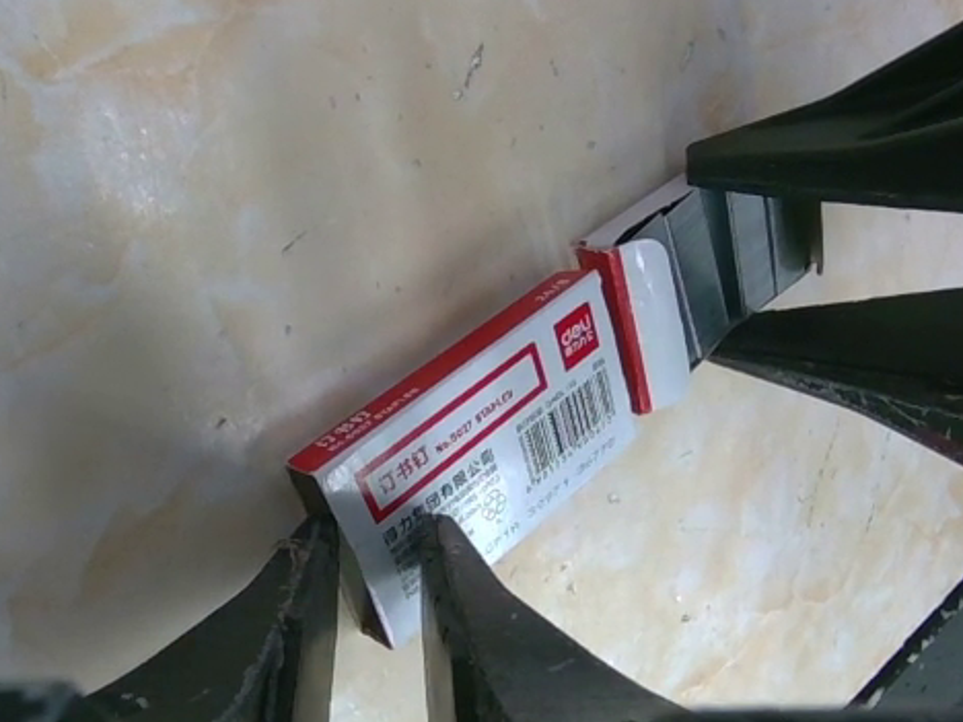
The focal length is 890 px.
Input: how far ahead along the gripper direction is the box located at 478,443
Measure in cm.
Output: 1.6 cm
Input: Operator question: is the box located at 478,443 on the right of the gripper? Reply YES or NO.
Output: YES
